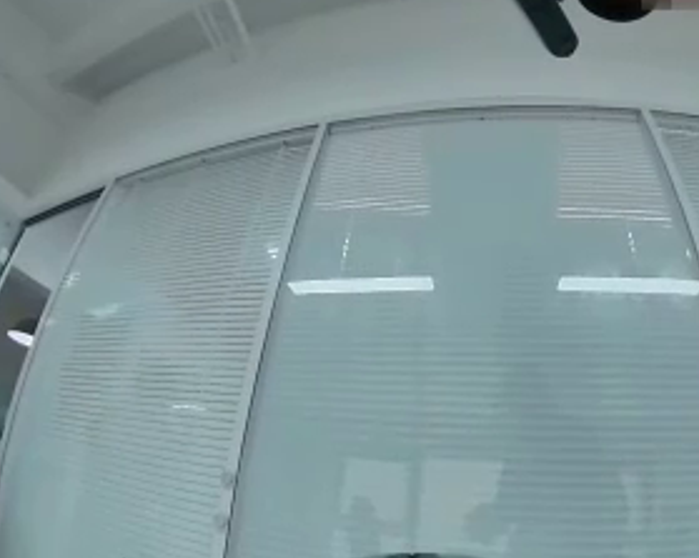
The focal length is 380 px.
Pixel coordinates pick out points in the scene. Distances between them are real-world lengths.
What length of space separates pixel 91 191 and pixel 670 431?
8.001 ft

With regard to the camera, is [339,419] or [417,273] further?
[417,273]

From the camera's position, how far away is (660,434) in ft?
1.790

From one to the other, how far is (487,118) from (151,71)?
2459mm

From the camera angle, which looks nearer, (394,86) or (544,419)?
(544,419)

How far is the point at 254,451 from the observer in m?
0.794

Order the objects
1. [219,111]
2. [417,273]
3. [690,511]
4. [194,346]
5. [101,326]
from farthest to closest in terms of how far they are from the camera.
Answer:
1. [219,111]
2. [101,326]
3. [194,346]
4. [417,273]
5. [690,511]

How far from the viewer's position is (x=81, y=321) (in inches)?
50.02

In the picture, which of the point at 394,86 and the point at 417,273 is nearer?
the point at 417,273

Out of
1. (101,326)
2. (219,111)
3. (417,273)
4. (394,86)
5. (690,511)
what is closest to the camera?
(690,511)

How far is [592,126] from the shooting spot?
3.440 feet

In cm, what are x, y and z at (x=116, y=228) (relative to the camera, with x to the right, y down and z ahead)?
(-97.2, -23.7, 151.9)

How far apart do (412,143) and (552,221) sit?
1.724 ft

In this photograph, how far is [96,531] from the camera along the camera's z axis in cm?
79.4

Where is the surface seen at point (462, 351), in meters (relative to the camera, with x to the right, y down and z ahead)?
(0.243, 0.153, 0.779)

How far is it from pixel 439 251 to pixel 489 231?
0.460 ft

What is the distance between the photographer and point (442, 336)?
81.2cm

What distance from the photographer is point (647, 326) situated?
0.672 metres

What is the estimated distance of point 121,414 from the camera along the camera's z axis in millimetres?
975

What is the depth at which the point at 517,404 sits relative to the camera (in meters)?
0.678

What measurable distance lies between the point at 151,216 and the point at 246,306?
0.740 metres

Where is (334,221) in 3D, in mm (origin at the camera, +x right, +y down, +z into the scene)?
(-44, -166, 1110)

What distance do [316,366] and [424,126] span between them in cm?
87.0
